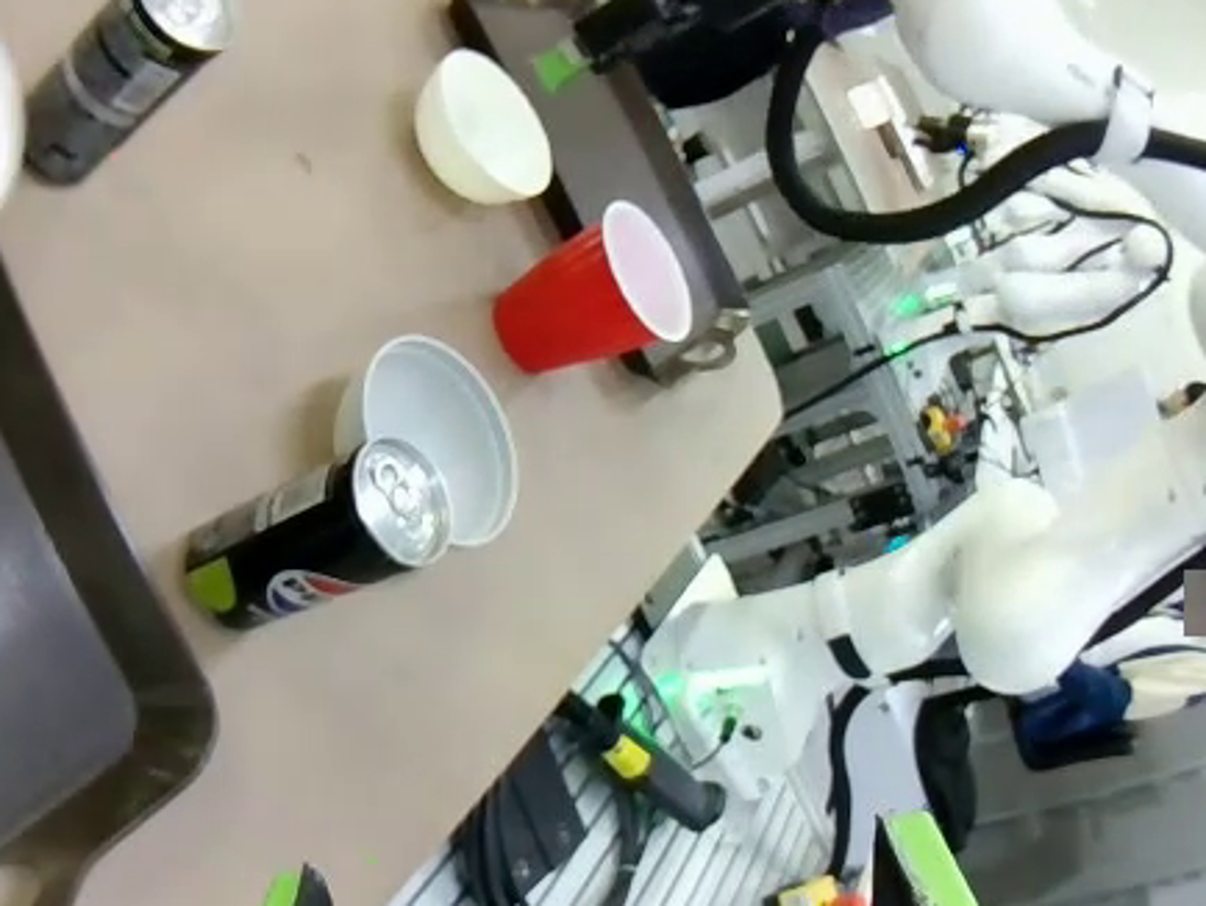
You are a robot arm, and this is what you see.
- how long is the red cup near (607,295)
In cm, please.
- 12.7 cm.
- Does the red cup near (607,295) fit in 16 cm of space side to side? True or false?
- True.
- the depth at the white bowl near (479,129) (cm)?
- 64.6 cm.
